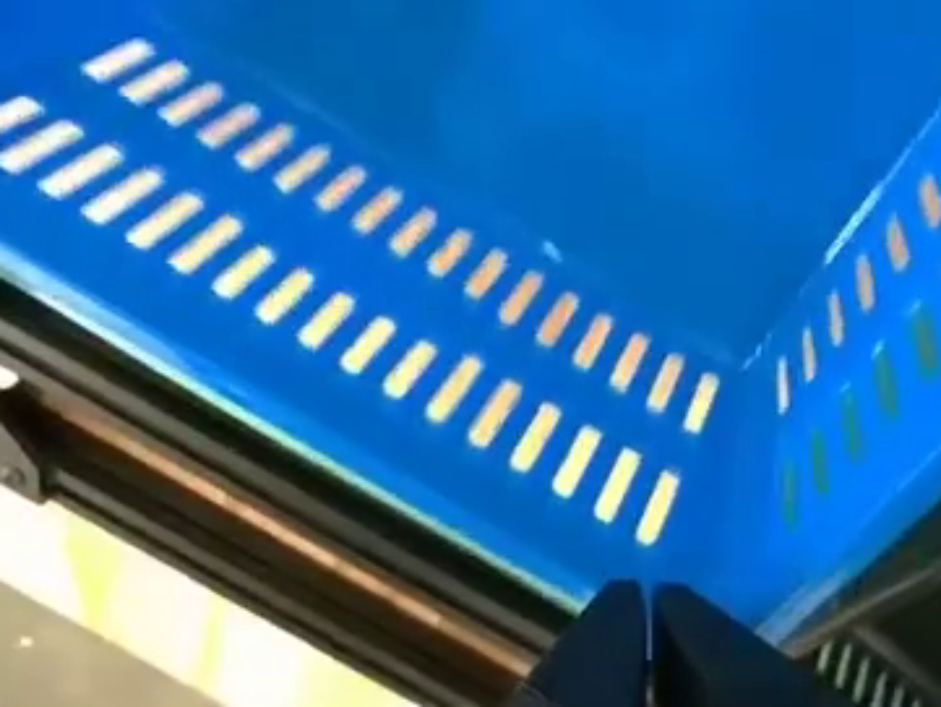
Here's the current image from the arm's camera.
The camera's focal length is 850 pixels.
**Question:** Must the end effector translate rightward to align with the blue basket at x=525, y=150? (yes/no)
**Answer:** No.

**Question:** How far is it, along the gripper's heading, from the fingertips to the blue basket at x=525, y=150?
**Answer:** 0.097 m.

